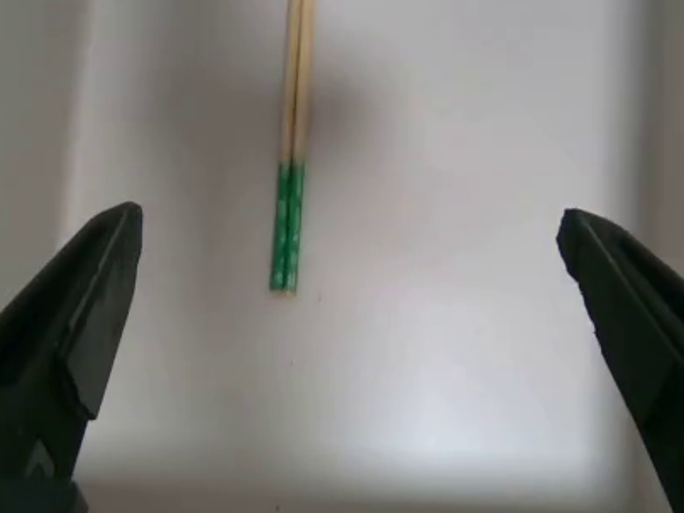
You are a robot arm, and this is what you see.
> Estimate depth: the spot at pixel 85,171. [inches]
11 inches
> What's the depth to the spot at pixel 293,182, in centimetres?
29 centimetres
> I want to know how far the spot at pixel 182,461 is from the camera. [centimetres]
28 centimetres
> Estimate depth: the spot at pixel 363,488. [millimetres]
297 millimetres
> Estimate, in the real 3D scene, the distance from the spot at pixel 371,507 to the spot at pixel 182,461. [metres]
0.10 metres
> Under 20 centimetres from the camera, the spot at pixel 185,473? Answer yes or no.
No
